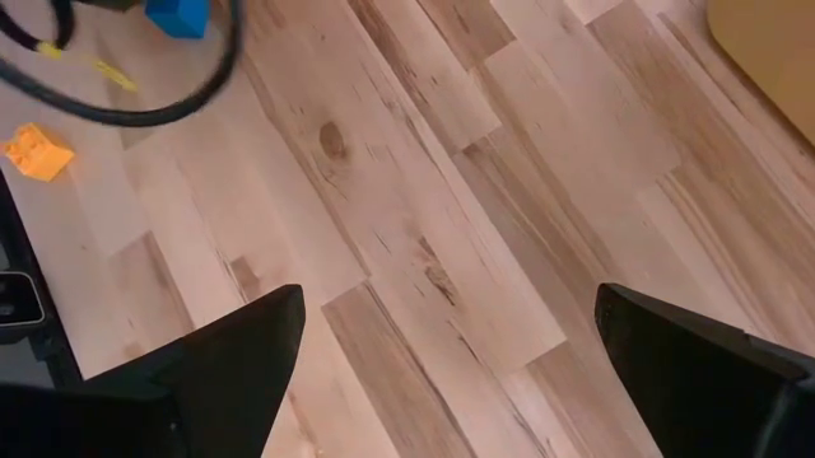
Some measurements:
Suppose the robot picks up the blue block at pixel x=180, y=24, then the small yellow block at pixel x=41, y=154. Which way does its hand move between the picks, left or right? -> Left
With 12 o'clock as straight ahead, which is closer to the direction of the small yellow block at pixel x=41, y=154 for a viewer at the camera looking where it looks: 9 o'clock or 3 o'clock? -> 9 o'clock
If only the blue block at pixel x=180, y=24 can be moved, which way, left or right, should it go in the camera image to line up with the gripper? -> Right
